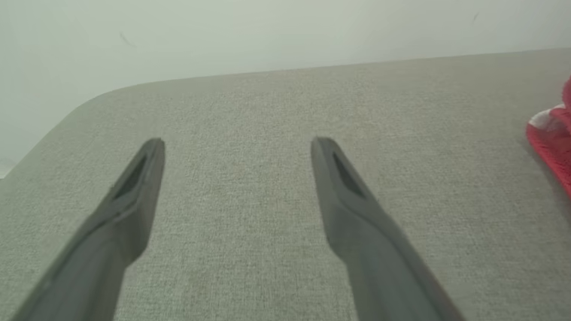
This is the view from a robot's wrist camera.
camera range to the spot at <20, 97> ... 70 centimetres
the spot at <452, 63> distance from viewpoint ... 45 centimetres
measured depth of the spot at <7, 94> ... 70 centimetres
which nearer the spot at <269, 160> vs the spot at <353, 17> ... the spot at <269, 160>
further back: the spot at <266, 95> or the spot at <87, 13> ... the spot at <87, 13>
true distance the spot at <353, 17> to the spot at <7, 94> ... 72 centimetres
